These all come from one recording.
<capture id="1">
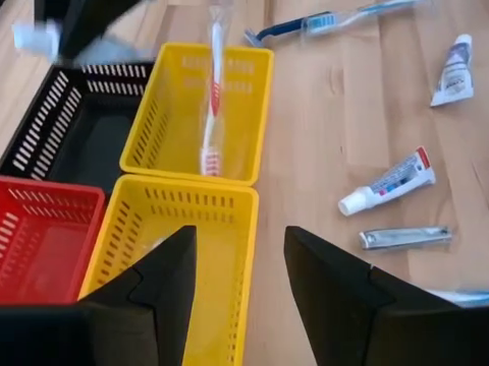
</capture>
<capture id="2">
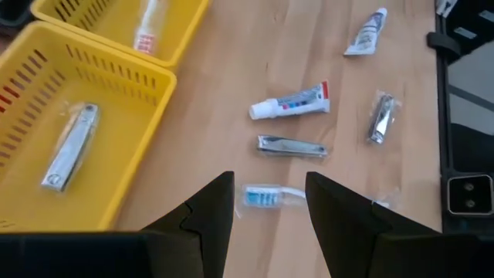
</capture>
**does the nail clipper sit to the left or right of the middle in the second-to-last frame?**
Right

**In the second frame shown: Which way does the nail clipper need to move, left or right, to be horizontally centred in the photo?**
Right

